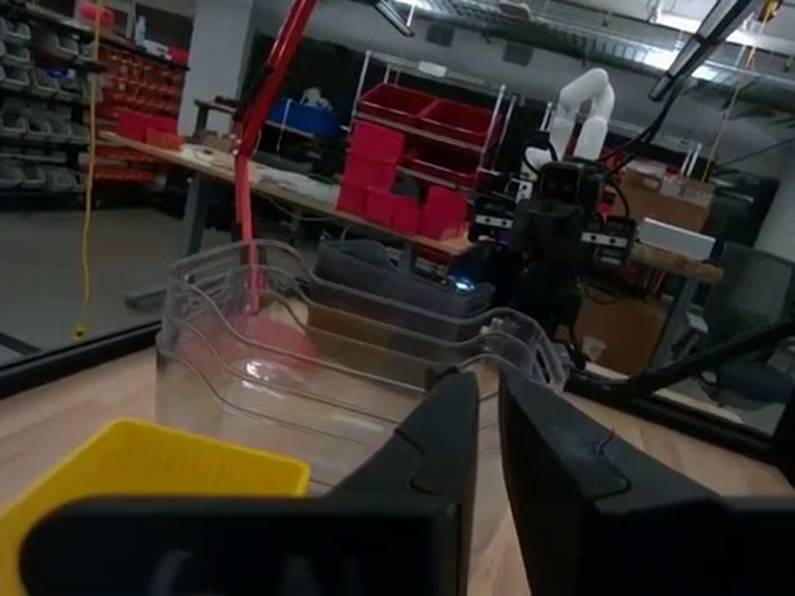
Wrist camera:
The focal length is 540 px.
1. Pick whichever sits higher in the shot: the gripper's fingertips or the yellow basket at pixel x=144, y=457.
the gripper's fingertips
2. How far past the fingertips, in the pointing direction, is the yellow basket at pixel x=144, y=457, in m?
0.153 m
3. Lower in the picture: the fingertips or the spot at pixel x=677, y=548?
the spot at pixel x=677, y=548
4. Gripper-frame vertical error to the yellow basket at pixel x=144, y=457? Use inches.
5.0 in down
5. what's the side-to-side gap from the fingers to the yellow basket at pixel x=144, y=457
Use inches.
7.0 in left
